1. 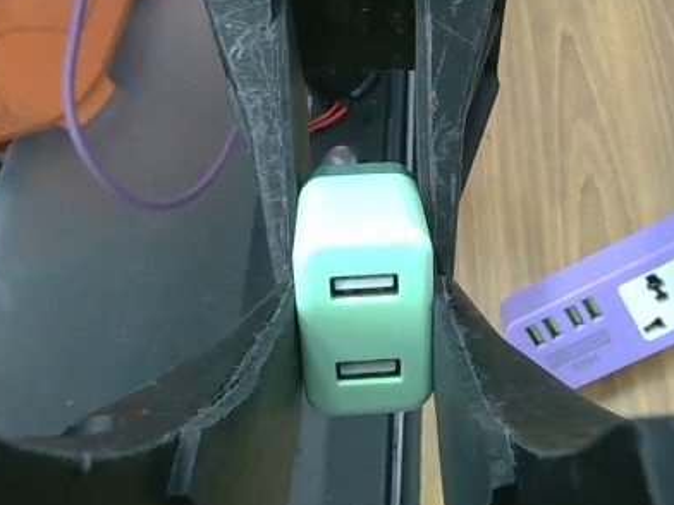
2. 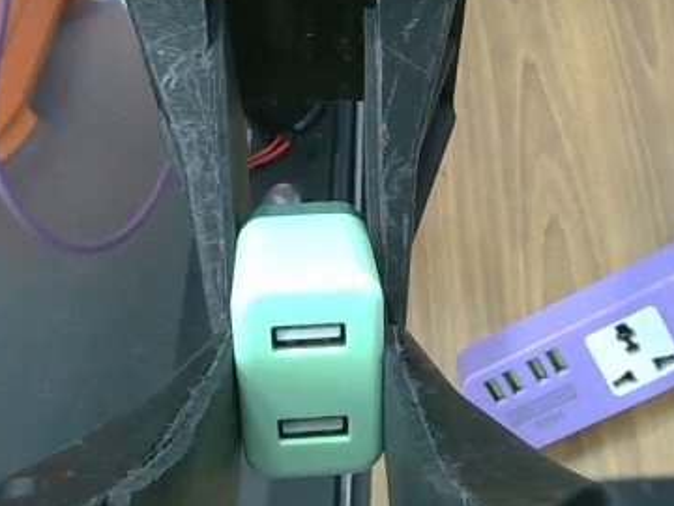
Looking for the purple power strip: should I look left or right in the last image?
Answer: right
